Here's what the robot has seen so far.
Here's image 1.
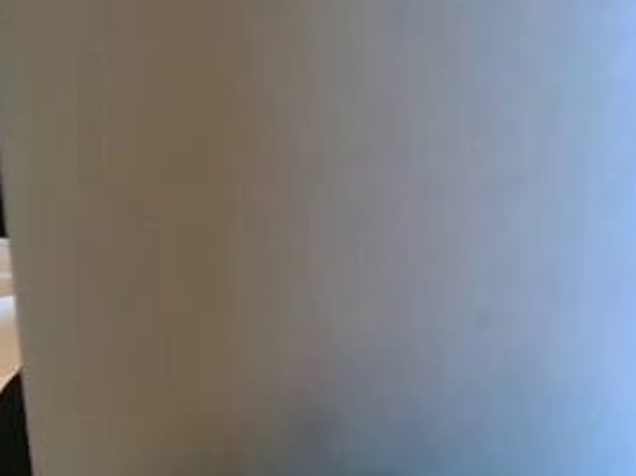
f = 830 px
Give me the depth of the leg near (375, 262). Roughly 51 mm from the viewpoint.
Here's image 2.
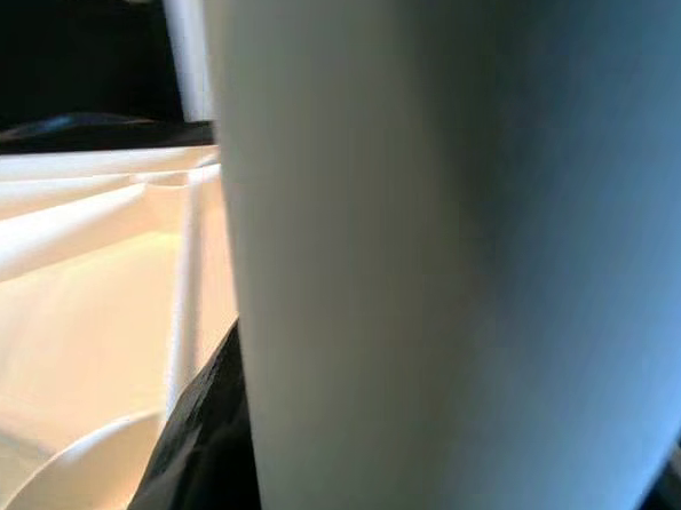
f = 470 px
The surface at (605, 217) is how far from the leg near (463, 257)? Roughly 15 mm in a straight line.
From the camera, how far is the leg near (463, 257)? Maybe 48 mm.
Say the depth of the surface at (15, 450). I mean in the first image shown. It's 63 mm away.
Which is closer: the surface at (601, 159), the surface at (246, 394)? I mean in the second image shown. The nearer one is the surface at (601, 159).
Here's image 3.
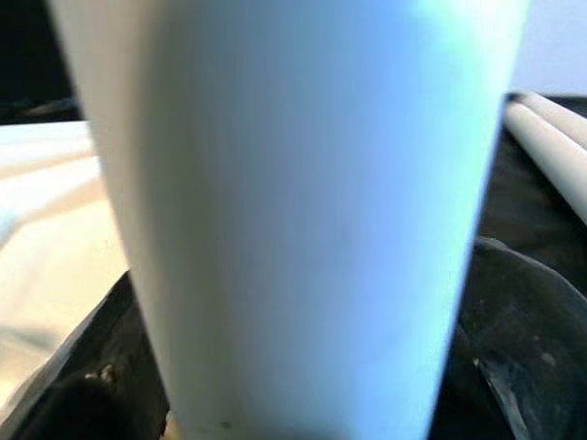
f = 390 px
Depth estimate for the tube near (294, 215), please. It's roughly 54 mm from the lens.
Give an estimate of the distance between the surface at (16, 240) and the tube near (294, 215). They're about 285 mm apart.
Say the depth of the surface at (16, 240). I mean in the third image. It's about 267 mm away.
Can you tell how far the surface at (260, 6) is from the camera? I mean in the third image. The surface at (260, 6) sits about 46 mm away.
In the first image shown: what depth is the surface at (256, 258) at Roughly 50 mm from the viewpoint.
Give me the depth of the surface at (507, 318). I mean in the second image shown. Roughly 50 mm from the viewpoint.
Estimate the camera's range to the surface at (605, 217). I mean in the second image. Estimated at 45 mm.
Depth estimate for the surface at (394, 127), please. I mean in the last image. Approximately 60 mm.
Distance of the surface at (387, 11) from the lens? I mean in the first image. The camera is 47 mm from the surface at (387, 11).
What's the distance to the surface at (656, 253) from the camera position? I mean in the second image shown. Somewhere near 46 mm.
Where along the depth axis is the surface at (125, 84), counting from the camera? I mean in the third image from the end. That's 49 mm.
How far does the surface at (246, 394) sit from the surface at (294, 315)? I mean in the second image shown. It's about 20 mm.
